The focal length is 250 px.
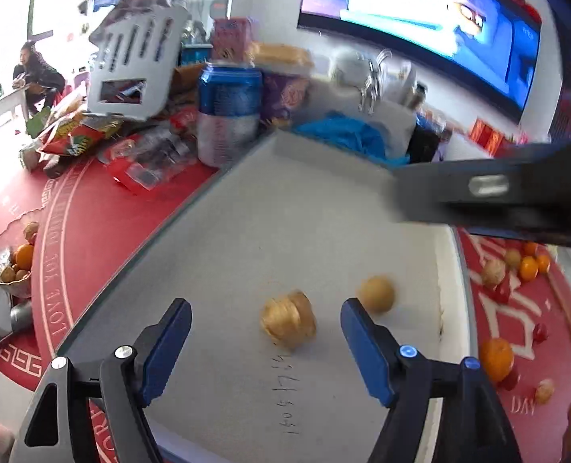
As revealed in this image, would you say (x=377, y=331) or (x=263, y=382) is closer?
(x=377, y=331)

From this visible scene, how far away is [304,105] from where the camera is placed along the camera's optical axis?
290 mm

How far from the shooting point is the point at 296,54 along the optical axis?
0.21m

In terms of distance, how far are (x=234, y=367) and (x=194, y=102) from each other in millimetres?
336

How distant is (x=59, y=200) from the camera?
17.6cm

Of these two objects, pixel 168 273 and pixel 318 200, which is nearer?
pixel 168 273

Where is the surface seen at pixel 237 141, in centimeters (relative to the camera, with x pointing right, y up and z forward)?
(-4.6, 8.8, 22.6)

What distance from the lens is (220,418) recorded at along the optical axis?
0.299 ft

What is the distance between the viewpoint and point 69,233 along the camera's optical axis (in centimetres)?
15.2

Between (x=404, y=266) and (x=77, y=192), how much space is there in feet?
1.08

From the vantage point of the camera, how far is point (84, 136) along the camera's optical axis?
22.1cm

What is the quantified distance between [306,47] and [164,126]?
6.062 feet

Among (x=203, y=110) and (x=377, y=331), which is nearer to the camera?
(x=377, y=331)

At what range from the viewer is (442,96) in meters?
1.36

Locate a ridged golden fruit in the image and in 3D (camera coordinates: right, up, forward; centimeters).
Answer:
[288,318], at (0.2, -4.2, 11.4)

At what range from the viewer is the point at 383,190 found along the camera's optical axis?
10.38 inches

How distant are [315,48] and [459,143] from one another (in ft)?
5.91

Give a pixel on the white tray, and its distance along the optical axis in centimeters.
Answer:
[271,213], 20.6 centimeters

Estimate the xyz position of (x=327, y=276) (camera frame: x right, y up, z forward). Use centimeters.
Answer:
(3.0, -3.2, 17.0)
